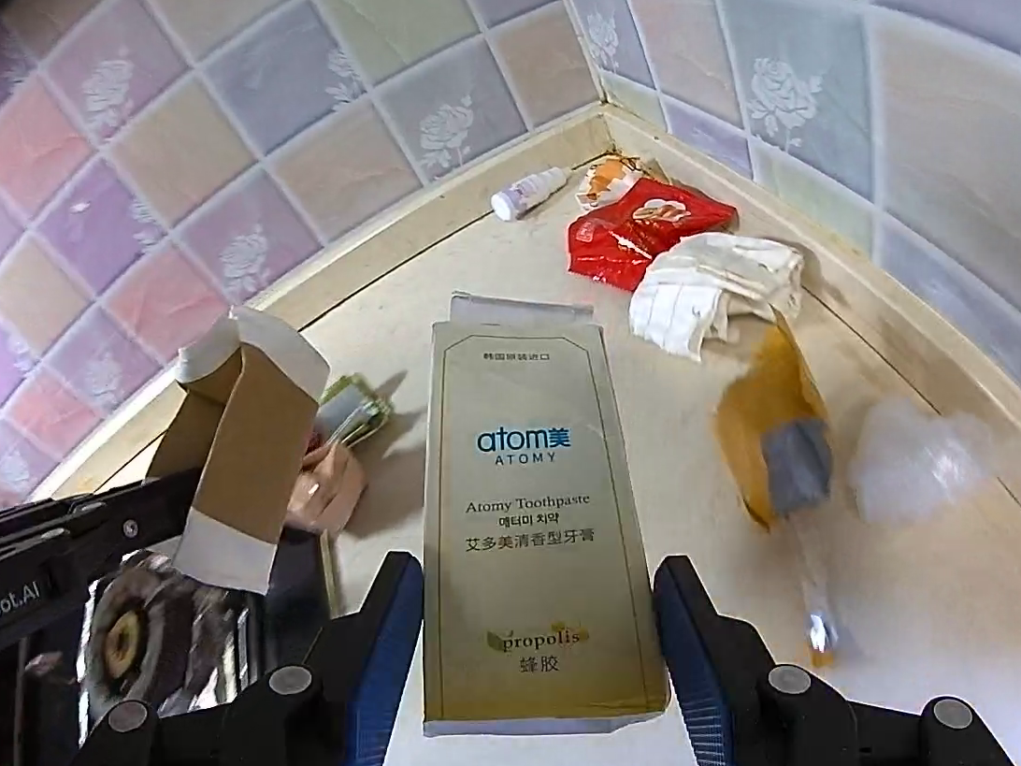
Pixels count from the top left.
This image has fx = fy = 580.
Would it be false to say the small white bottle at column 526, row 192 is to the left of the yellow packet at column 779, row 435 from the camera's view?
no
If someone who confuses left with right were asked to point at the object on the right here, which would they point at, the small white bottle at column 526, row 192 or the yellow packet at column 779, row 435?
the small white bottle
Trimming the picture strip by strip from its top, does the yellow packet at column 779, row 435 survive longer than the small white bottle at column 526, row 192?
yes
If the yellow packet at column 779, row 435 and the red snack wrapper swapped places, would the yellow packet at column 779, row 435 end up farther from the camera than it is now?
yes
If the image is revealed gradually from the bottom up, which of the red snack wrapper or the yellow packet at column 779, row 435 appears last?
the red snack wrapper
